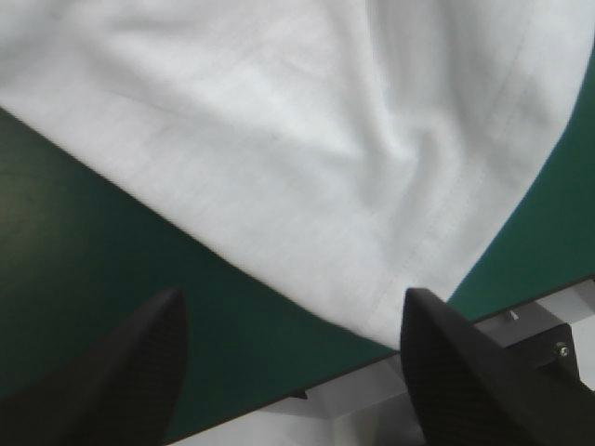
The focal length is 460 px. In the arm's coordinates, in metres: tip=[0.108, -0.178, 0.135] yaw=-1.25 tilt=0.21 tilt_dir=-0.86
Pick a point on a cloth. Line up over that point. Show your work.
Cloth: at (348, 146)
Going straight down, the gripper lands at: (267, 241)
Error right in the picture ≈ 0.033 m
Error up in the picture ≈ 0.034 m
Picture right, in the arm's axes = (cos(yaw), sin(yaw)) = (cos(-1.25), sin(-1.25)) = (0.315, -0.949)
Picture up, in the arm's axes = (-sin(yaw), cos(yaw)) = (0.949, 0.315)
Move = error right × picture right + error up × picture up = 0.033 × (0.315, -0.949) + 0.034 × (0.949, 0.315) = (0.043, -0.021) m
Goal = tip + move = (0.108, -0.178) + (0.043, -0.021) = (0.151, -0.199) m
Distance to move = √(0.043² + (-0.021)²) = 0.048 m
Already lined up (within 0.02 m)? 0.048 ≥ 0.02, so no
